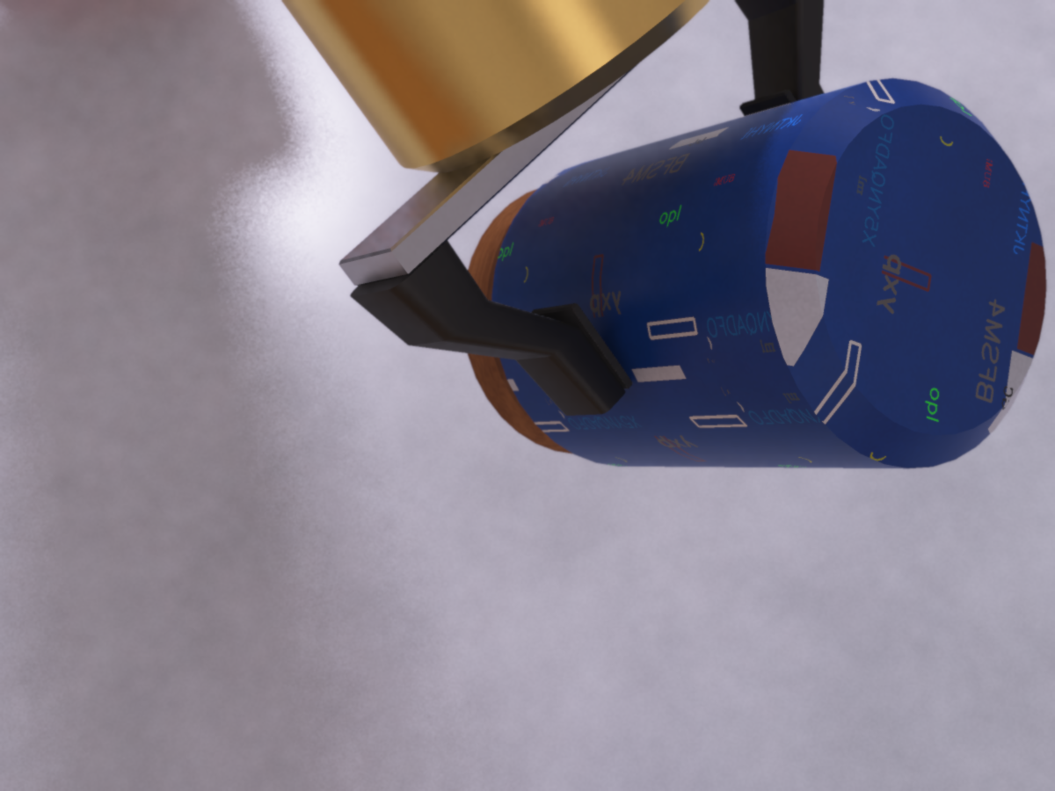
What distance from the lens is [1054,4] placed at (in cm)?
63.5

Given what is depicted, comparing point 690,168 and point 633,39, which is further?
point 690,168

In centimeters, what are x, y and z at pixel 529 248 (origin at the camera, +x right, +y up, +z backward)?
(0.0, 3.2, -32.8)

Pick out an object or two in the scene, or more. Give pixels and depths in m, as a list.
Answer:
- jar (784, 287): 0.261 m

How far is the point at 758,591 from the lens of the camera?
0.501 m

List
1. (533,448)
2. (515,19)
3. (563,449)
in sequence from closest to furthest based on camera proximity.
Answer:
(515,19)
(563,449)
(533,448)

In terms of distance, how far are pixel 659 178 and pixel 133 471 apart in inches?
11.26

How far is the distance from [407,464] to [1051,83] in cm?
30.5

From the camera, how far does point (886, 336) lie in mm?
269

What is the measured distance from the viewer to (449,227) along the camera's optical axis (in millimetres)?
276

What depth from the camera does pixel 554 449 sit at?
365 millimetres

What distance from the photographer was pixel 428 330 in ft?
0.913

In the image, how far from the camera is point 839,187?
26.4 centimetres

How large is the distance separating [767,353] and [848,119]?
1.73 inches

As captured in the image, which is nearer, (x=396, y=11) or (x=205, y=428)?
(x=396, y=11)

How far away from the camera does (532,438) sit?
360 millimetres

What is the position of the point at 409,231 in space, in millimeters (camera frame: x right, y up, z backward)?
(-21, 29, -272)

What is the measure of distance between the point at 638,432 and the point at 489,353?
40mm
